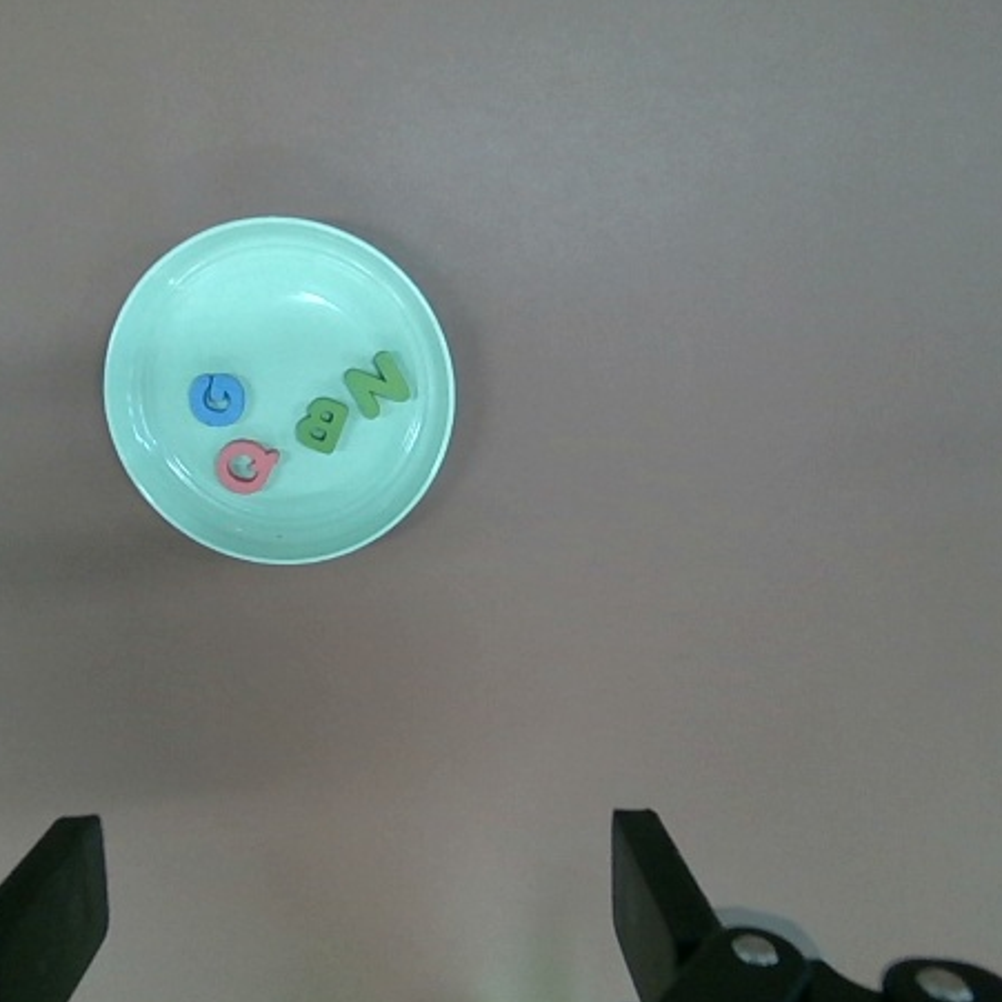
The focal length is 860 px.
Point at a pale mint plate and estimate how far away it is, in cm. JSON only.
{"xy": [281, 378], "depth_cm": 50.8}
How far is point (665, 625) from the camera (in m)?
0.56
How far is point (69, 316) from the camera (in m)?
0.50
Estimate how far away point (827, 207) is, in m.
0.49
